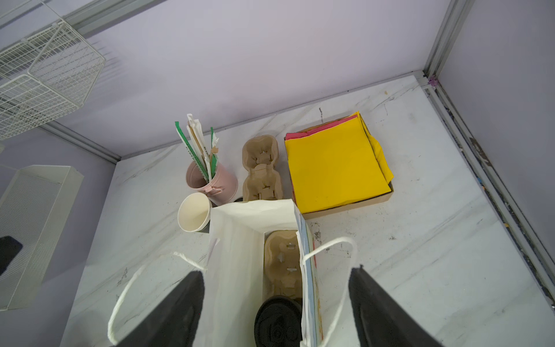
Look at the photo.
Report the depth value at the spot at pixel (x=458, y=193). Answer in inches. Around 16.3 in
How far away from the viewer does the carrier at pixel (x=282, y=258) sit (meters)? Around 0.448 m
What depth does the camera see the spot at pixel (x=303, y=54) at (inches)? Around 20.4 in
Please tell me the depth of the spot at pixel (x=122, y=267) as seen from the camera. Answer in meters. Around 0.587 m
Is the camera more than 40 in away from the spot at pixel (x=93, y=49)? No
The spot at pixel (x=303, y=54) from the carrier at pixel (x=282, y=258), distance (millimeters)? Around 488 mm
